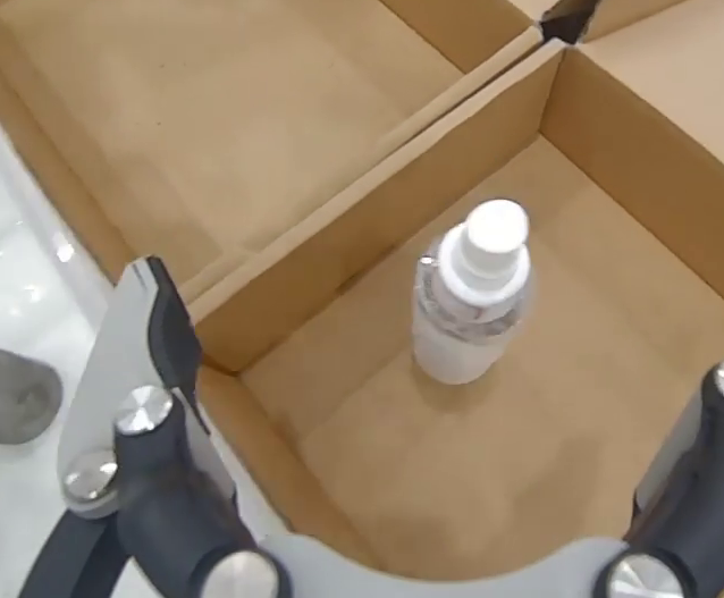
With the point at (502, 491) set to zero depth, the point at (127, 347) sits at -133 millimetres.
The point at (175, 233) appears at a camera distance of 288 millimetres.
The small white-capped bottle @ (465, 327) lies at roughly 164 millimetres from the camera.
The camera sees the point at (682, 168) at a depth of 218 millimetres.
